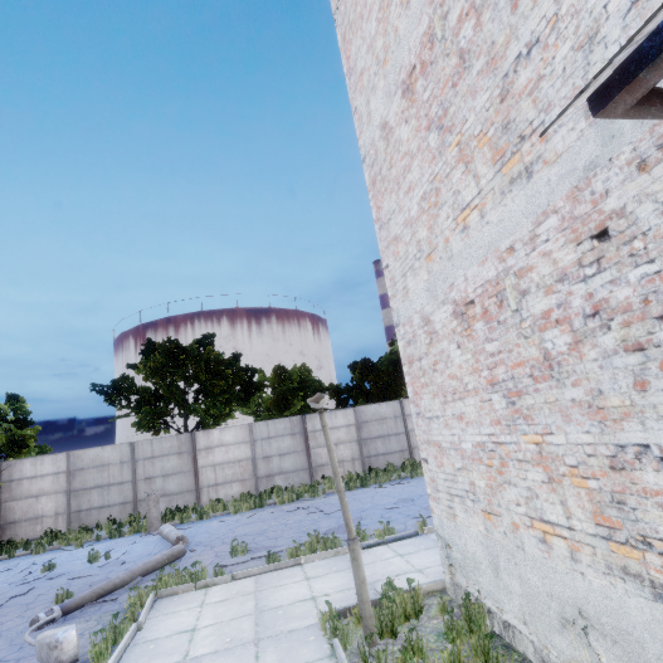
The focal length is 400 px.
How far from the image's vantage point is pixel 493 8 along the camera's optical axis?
3.91 m

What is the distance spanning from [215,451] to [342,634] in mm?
17099

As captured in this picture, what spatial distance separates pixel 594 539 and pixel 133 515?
20.7m

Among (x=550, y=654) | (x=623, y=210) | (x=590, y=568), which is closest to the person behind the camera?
(x=623, y=210)

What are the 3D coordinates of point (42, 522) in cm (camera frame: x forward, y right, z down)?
(1908, -1343, 890)

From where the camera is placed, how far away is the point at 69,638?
19.7ft

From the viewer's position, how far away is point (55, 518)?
19.2 m

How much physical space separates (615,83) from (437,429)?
17.9 ft

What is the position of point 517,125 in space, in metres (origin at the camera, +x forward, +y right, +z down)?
(3.77, 1.77, -1.95)

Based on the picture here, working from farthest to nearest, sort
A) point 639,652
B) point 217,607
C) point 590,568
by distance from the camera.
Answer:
point 217,607 → point 590,568 → point 639,652

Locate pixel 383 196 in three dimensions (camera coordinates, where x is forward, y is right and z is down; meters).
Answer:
(7.30, 0.95, -2.45)

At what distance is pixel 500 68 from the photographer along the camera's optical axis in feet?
12.9

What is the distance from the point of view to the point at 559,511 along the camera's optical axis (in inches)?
149

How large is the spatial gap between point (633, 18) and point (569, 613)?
490 cm

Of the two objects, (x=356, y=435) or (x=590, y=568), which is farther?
(x=356, y=435)

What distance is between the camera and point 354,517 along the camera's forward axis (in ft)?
41.6

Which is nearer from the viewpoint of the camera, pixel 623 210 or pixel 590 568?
pixel 623 210

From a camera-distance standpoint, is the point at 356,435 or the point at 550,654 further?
the point at 356,435

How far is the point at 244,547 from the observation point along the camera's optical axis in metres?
10.6

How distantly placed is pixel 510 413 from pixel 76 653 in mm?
7059

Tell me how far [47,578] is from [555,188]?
593 inches

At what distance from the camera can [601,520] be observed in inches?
130

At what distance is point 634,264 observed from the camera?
9.15 ft
